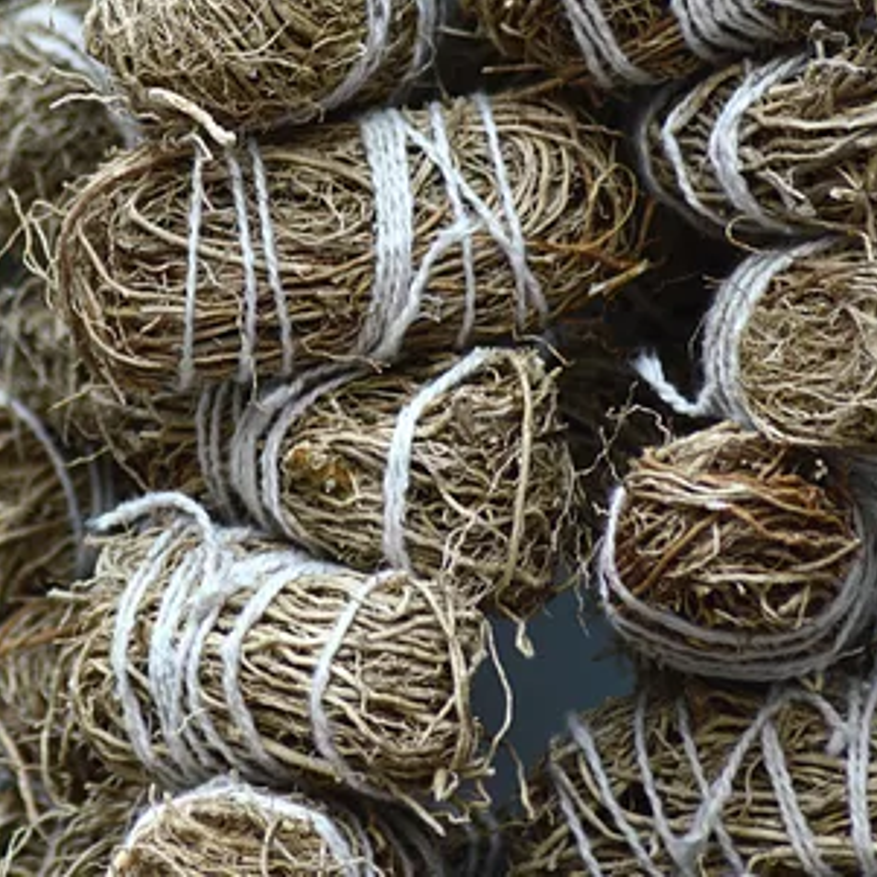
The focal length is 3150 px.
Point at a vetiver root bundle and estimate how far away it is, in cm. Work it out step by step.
Location: (342, 243)
Opposite edges: (56, 289), (633, 190)
Size in the image = √((633 − 56)² + (289 − 190)²) = 585 px
Actual size ≈ 8.8 cm
Depth = focal length × actual size ÷ size in the image = 3150 × 8.8 ÷ 585 = 47.4 cm
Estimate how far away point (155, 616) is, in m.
0.479
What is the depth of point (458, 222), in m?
0.470
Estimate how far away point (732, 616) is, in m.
0.456
